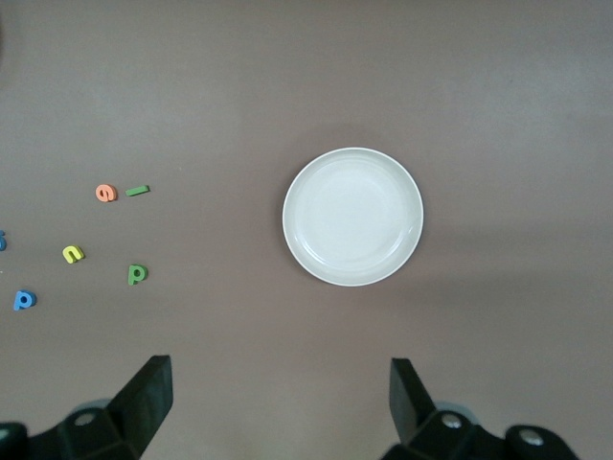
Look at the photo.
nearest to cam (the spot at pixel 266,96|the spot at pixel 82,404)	The spot at pixel 266,96
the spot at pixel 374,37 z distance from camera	50 centimetres
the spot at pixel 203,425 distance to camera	62 centimetres
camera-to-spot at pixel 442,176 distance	53 centimetres
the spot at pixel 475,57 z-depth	50 centimetres
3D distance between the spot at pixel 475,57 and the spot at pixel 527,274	33 centimetres
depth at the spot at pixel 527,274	56 centimetres
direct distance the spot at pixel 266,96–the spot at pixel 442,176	28 centimetres
